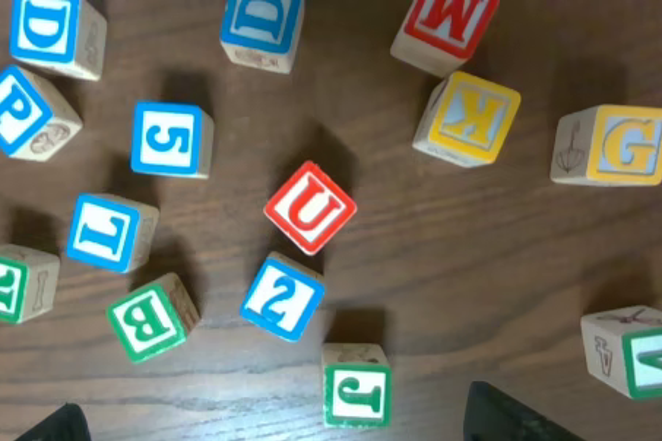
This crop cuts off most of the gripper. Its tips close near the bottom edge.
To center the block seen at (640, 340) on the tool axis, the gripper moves 16.2 centimeters to the right and 4.4 centimeters down.
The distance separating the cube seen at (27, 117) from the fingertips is 18.5 centimeters.
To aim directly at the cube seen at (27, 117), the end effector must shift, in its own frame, up.
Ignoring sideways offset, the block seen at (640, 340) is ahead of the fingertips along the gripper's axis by 9.8 centimeters.
